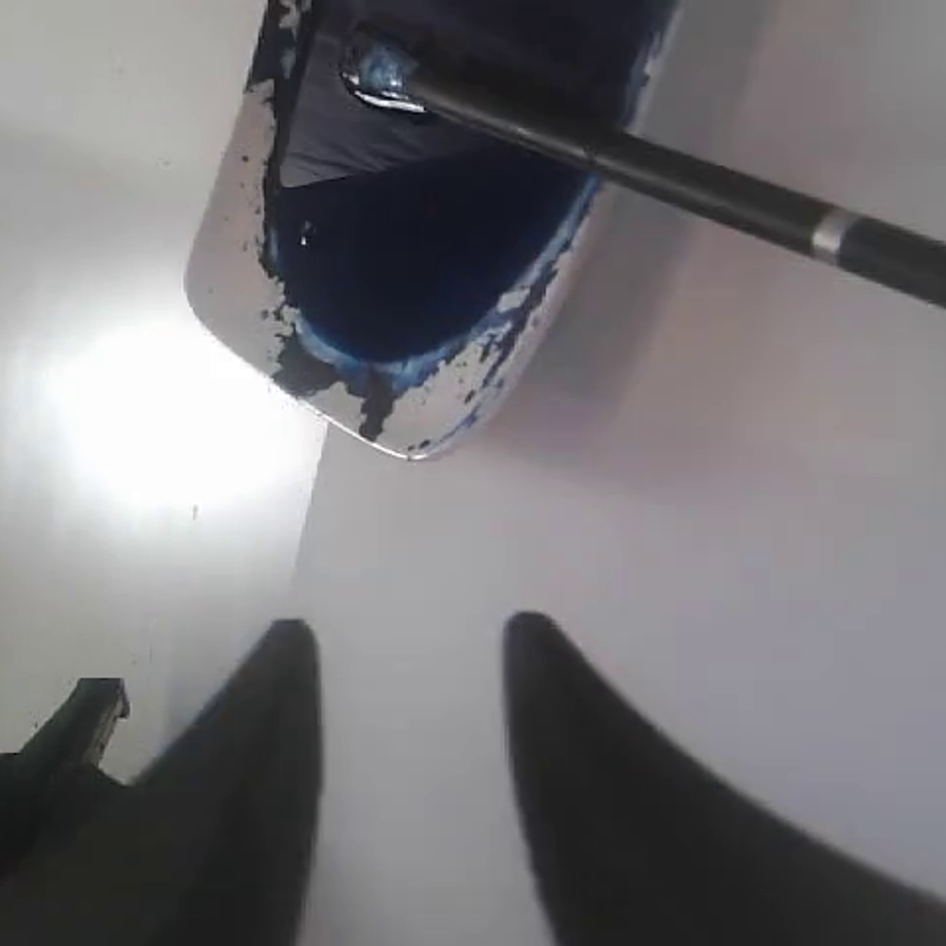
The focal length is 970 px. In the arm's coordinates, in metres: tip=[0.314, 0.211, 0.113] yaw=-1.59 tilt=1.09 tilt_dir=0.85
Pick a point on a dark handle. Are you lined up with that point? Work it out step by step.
Dark handle: pixel (897, 257)
Going straight down, the gripper lands at: (879, 703)
Offset right in the image ≈ 0.029 m
Offset up in the image ≈ 0.071 m
Image right, in the arm's axes = (cos(yaw), sin(yaw)) = (cos(-1.59), sin(-1.59)) = (-0.019, -1.000)
Image up, in the arm's axes = (-sin(yaw), cos(yaw)) = (1.000, -0.019)
Move = offset right × image right + offset up × image up = 0.029 × (-0.019, -1.000) + 0.071 × (1.000, -0.019) = (0.070, -0.030) m
Goal = tip + move = (0.314, 0.211) + (0.070, -0.030) = (0.384, 0.181) m
Length of the move = √(0.070² + (-0.030)²) = 0.076 m
Lined up (within 0.02 m)? 0.076 ≥ 0.02, so no
